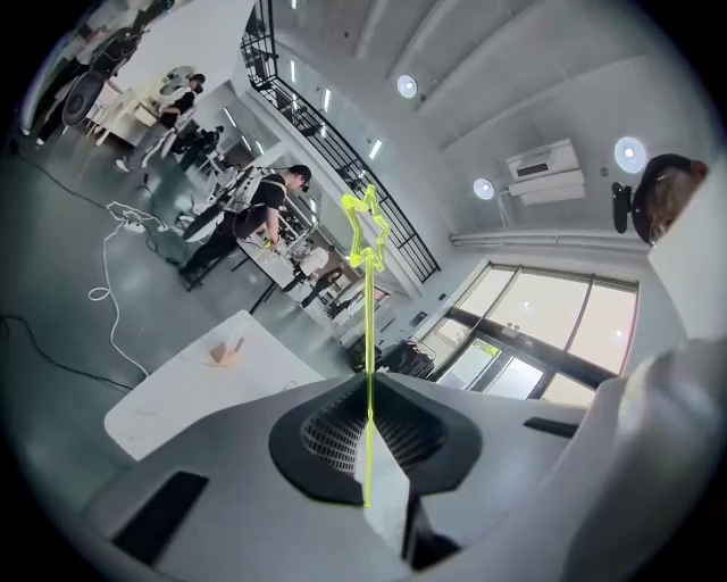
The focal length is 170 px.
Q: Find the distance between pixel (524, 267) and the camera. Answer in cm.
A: Somewhere near 326.5cm.
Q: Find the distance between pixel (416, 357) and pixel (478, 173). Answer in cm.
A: Somewhere around 507.1cm.
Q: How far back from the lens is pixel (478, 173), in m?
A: Close to 3.731m.
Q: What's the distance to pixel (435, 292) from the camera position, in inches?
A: Estimated at 177.3in.
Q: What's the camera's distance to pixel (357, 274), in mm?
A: It's 7391mm away.
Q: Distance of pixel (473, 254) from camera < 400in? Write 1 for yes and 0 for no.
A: 1
